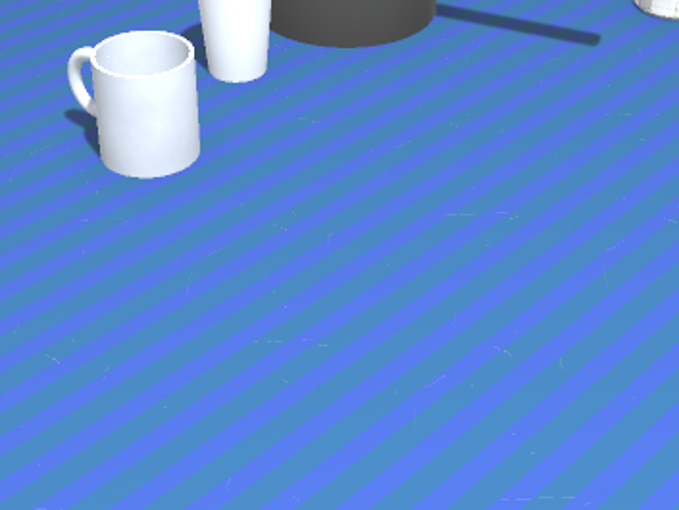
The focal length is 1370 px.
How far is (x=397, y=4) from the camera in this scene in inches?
45.86

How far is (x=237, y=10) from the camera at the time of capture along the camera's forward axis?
3.546 ft

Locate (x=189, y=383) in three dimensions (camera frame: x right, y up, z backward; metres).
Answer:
(-0.089, -0.076, -0.819)

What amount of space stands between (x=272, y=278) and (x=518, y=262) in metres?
0.166

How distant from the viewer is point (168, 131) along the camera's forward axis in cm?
98.8

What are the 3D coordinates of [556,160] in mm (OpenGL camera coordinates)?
(163, 71, -1026)

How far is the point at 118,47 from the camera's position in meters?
1.013

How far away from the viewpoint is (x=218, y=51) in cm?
110.9

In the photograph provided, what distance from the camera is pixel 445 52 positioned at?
1.169 metres

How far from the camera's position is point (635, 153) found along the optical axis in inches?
40.78

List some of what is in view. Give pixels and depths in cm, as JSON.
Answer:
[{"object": "mug", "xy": [141, 106], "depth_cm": 97.0}]

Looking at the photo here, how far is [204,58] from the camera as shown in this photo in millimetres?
1159
